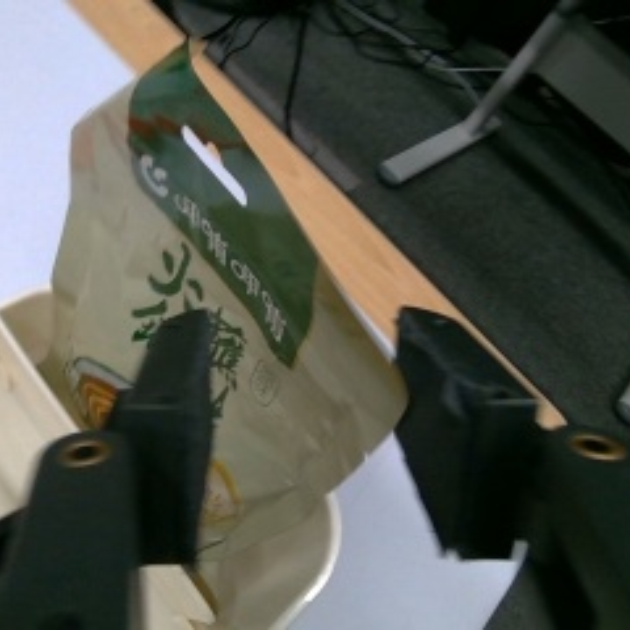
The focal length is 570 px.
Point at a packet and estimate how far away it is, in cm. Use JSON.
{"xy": [182, 242], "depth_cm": 14.3}
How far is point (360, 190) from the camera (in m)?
1.378
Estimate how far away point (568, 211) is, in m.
1.585
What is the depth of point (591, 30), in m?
1.269
